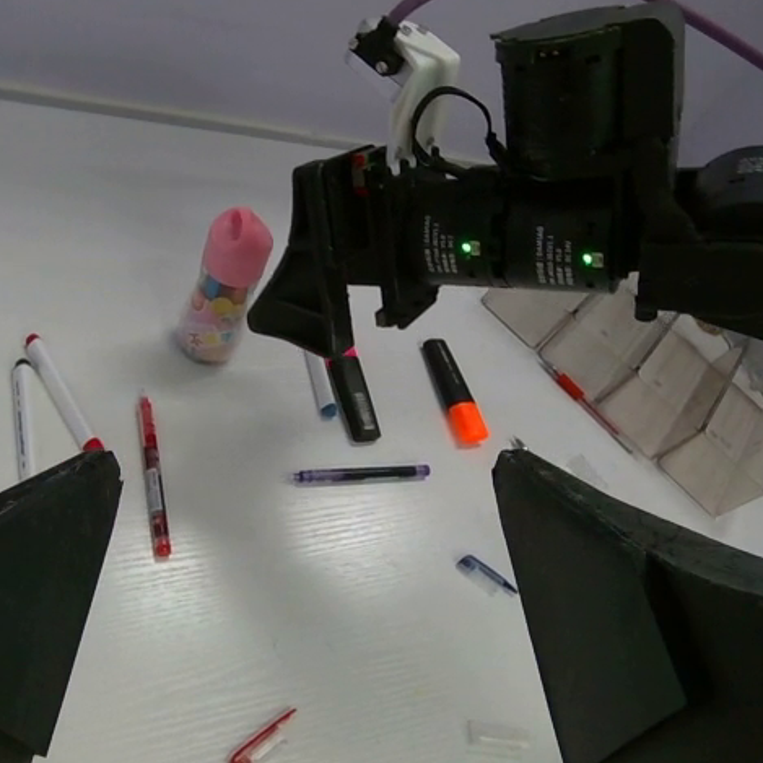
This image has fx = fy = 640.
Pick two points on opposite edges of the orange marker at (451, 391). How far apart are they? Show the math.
Actual span ≈ 10.6 cm
Edges: (427, 340), (477, 443)
Span in pixels = √((477 − 427)² + (443 − 340)²) = 114 px
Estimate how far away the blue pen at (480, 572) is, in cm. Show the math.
Actual span ≈ 4.5 cm
Edges: (460, 558), (507, 592)
Span in pixels = √((507 − 460)² + (592 − 558)²) = 58 px
Distance from the camera = focal length × actual span / span in pixels = 640 × 4.5 / 58 = 49.7 cm
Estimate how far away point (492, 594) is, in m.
0.47
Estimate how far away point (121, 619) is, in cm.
37.1
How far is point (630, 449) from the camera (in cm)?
62.0
